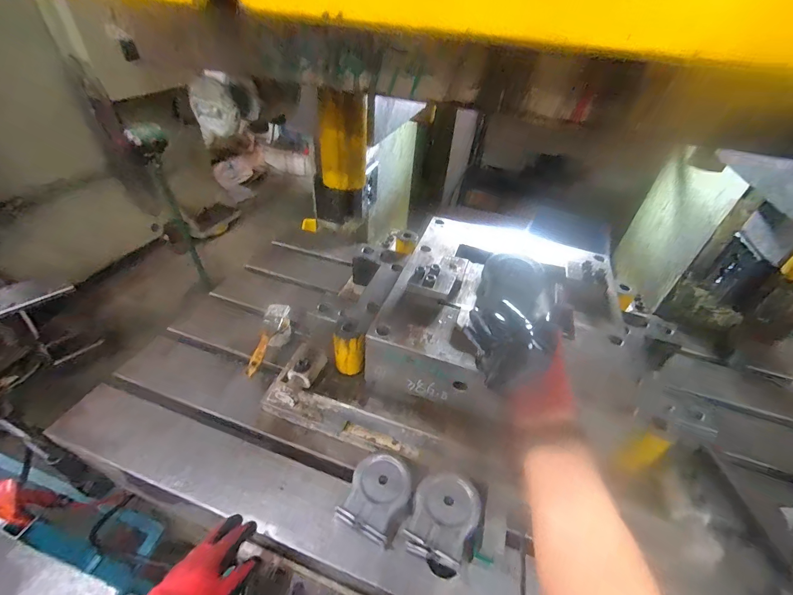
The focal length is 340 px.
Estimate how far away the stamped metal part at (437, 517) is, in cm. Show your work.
Opposite edges: (459, 475), (429, 561)
Physical span ≈ 13.7 cm
Span in the image = √((459 - 429)² + (561 - 475)²) = 91 px
Depth = focal length · physical span / span in the image = 340 · 13.7 / 91 = 51.2 cm
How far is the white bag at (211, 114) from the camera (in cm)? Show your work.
Opposite edges: (201, 73), (227, 139)
Physical span ≈ 5.8 cm
Span in the image = √((227 - 201)² + (139 - 73)²) = 71 px
Depth = focal length · physical span / span in the image = 340 · 5.8 / 71 = 27.8 cm
